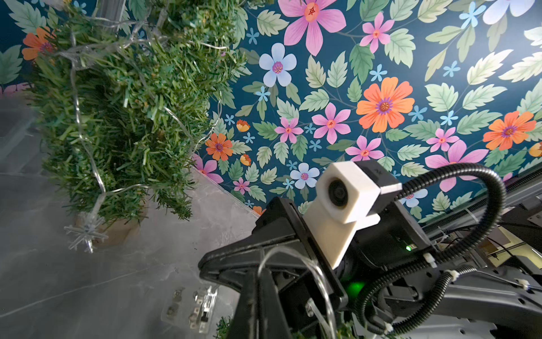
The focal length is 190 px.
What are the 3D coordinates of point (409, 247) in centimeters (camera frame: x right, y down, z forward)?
(13.3, 6.5, 17.1)

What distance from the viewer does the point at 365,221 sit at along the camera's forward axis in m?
0.130

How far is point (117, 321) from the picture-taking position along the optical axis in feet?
0.897

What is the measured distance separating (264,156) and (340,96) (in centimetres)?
25.4

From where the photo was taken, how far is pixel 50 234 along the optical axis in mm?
284

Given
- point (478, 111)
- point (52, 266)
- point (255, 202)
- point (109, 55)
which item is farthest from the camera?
point (255, 202)

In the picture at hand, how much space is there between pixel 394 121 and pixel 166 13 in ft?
1.716

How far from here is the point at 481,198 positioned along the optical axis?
525 millimetres

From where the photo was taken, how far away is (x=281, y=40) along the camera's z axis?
431mm

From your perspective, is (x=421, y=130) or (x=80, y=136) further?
(x=421, y=130)

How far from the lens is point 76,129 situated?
0.153m

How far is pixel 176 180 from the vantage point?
0.599ft

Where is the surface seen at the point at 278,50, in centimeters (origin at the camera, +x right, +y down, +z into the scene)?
(3.8, -26.3, 44.2)

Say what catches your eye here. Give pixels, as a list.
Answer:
- string light [96, 175]
- snowflake pendant [85, 233]

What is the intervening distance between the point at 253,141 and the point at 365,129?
0.999ft

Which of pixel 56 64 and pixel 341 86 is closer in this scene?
pixel 56 64

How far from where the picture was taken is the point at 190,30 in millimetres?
144

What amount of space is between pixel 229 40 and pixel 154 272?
0.366 meters
